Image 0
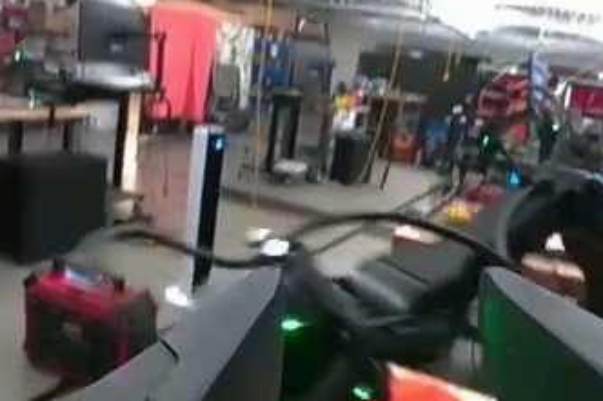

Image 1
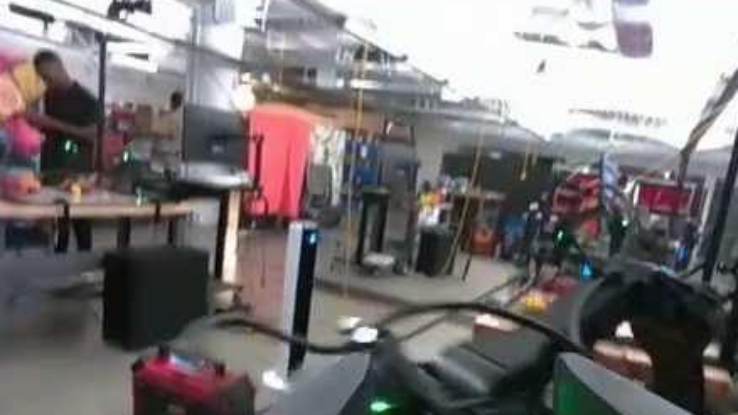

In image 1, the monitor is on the left.
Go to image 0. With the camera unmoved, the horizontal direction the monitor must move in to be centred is right.
